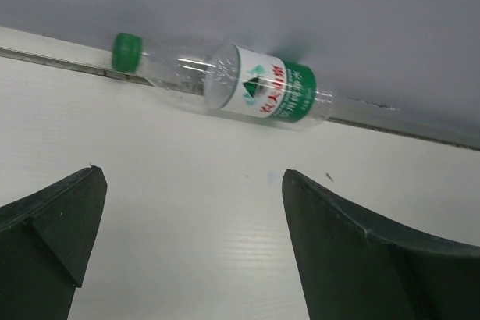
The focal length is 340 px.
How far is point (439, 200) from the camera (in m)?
0.483
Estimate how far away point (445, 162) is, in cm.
52.0
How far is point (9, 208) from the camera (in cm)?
9.5
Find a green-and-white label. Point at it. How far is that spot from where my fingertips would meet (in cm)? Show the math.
Where the fingertips would meet: at (192, 174), depth ~ 14.9 cm
Green-and-white label: at (275, 89), depth ~ 31.1 cm
Forward = object depth - fingertip depth = 31.1 - 14.9 = 16.2 cm
Right of the fingertips ~ 7.1 cm
Down from the fingertips ~ -6.0 cm
Total distance = sqrt(forward**2 + right**2 + down**2) = sqrt(16.2**2 + 7.1**2 + (-6.0)**2) = 18.7 cm
